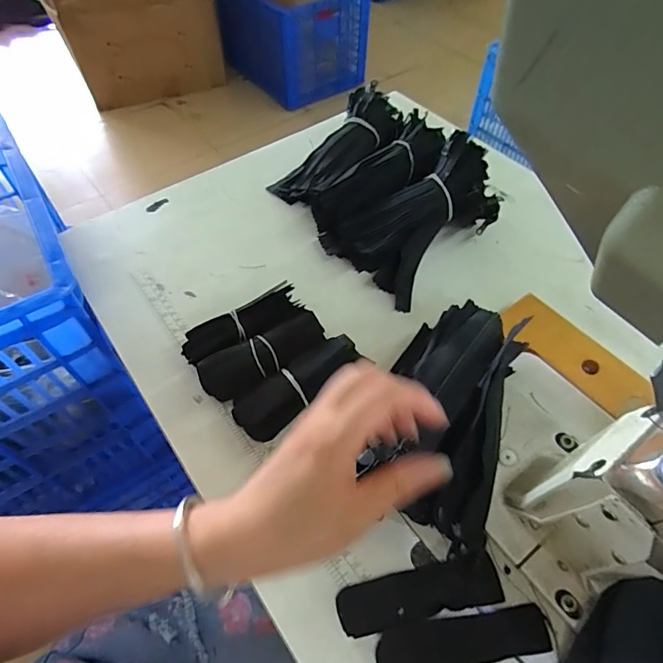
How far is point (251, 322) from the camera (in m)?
0.416
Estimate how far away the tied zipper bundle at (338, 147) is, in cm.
57.3
